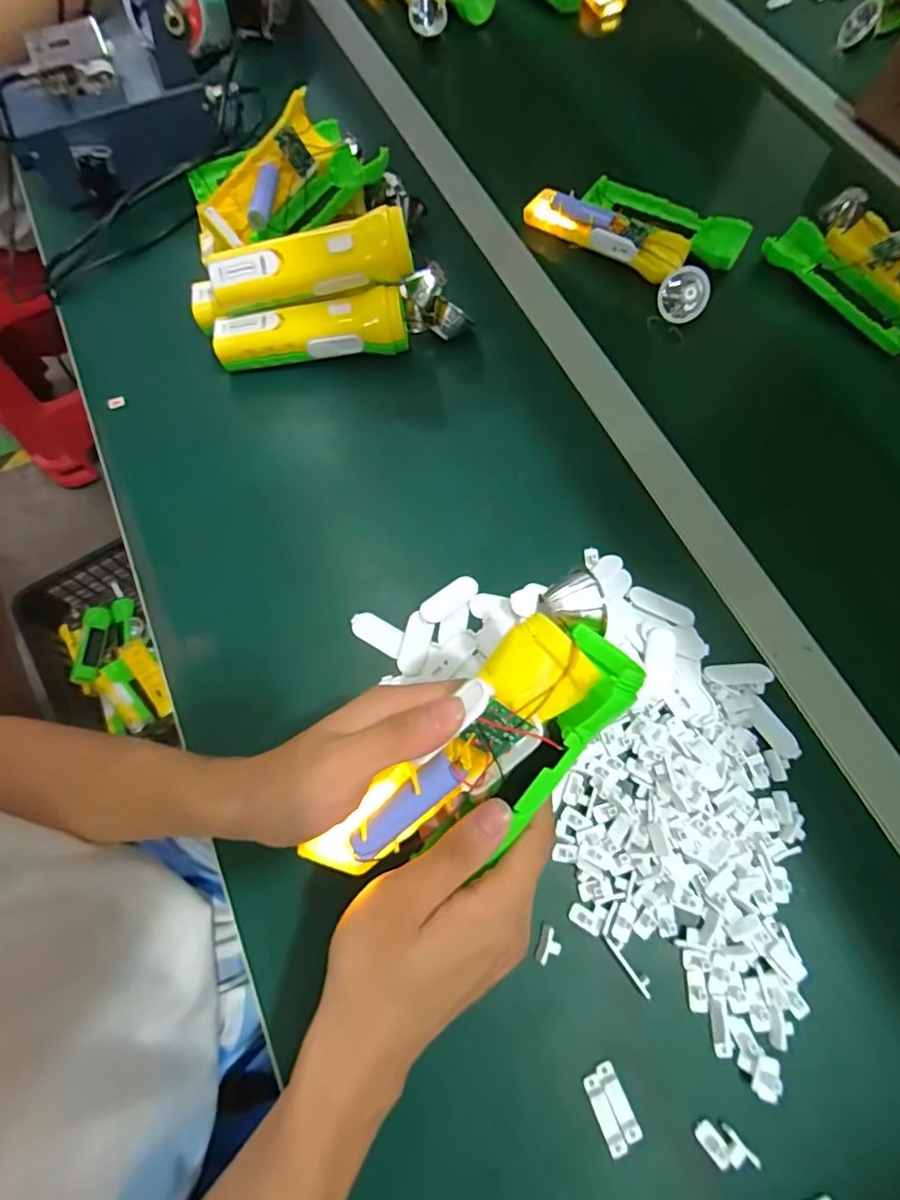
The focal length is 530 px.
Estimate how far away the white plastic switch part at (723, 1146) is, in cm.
28.2
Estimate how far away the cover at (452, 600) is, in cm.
39.4
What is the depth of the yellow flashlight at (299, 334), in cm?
45.7
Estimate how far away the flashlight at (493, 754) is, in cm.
24.7
